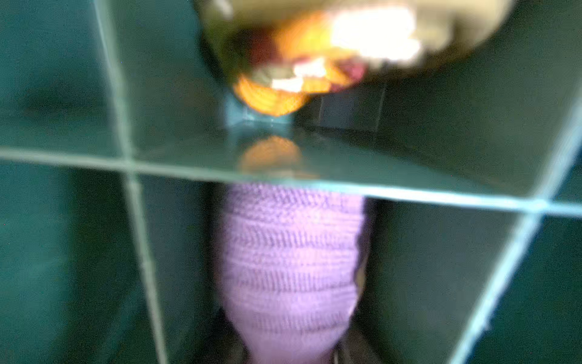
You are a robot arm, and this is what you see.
- pixel (x=342, y=333) range from camera: 0.065 m
- pixel (x=257, y=333) depth estimate: 0.061 m
- pixel (x=326, y=116) camera range: 0.091 m
- pixel (x=219, y=311) depth: 0.077 m
